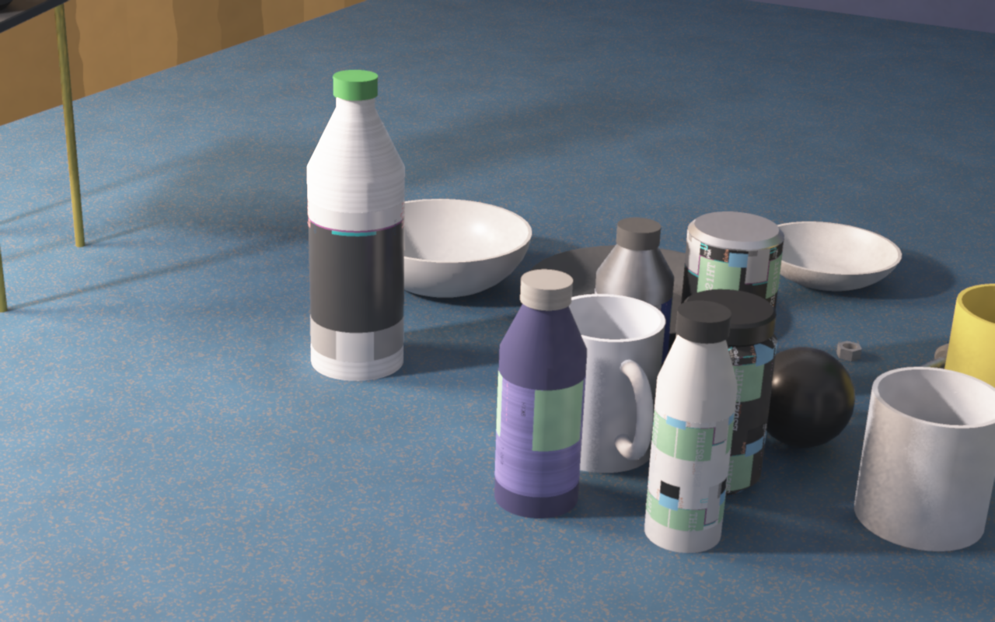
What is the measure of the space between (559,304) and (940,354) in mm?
377

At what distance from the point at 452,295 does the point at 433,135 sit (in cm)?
44.7

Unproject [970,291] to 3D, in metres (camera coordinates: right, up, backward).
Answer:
(0.332, 0.014, -1.034)

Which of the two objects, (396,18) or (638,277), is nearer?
(638,277)

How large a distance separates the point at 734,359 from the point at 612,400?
8.7cm

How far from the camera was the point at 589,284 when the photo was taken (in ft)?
3.96

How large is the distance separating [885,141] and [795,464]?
0.75m

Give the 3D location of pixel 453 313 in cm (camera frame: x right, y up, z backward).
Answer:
(-3.5, -0.2, -116.1)

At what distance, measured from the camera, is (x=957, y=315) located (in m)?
1.01

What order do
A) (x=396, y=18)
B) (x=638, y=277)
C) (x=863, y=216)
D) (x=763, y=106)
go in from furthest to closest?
(x=396, y=18)
(x=763, y=106)
(x=863, y=216)
(x=638, y=277)

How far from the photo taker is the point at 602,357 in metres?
0.91

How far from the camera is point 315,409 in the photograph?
1008 millimetres

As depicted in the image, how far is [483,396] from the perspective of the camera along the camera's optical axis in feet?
3.39

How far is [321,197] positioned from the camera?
3.283ft

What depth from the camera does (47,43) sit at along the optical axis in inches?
123.45

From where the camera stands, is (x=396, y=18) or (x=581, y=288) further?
(x=396, y=18)

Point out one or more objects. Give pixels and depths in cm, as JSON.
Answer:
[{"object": "bottle", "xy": [540, 401], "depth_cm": 85.8}]

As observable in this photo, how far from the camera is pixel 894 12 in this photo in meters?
2.16
